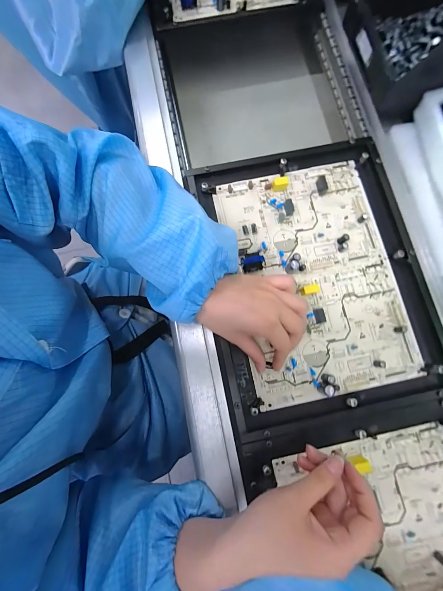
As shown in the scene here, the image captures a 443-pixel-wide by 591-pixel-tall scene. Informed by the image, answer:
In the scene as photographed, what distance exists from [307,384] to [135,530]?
220 millimetres

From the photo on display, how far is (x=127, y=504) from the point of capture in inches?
10.22

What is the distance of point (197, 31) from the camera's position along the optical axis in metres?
0.490

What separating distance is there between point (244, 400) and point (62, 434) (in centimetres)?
17.8

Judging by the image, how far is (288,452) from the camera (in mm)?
279

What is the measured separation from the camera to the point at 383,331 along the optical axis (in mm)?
305

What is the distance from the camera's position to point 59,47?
1.299ft

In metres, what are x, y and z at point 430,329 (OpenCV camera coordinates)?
(0.254, 0.041, 0.306)

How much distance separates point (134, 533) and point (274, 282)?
27.1 centimetres

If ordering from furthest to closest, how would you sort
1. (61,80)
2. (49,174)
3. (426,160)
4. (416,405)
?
(61,80)
(426,160)
(416,405)
(49,174)

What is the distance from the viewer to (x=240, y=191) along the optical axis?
33.9 cm

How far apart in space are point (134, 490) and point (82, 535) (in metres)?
0.057

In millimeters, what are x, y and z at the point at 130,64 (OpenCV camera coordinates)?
(-140, -354, 387)

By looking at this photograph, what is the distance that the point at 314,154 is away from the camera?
13.44 inches

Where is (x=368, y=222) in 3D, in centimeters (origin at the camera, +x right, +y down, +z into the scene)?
(19.2, -9.5, 32.9)

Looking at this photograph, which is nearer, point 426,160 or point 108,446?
point 426,160

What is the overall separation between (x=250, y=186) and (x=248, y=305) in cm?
18.6

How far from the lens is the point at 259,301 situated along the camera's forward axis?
0.795ft

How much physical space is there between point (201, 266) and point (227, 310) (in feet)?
0.163

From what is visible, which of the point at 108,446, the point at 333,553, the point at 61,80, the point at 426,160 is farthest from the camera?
the point at 61,80

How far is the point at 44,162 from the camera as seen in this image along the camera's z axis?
0.237 meters

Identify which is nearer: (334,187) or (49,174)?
(49,174)

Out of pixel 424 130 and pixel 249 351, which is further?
pixel 424 130
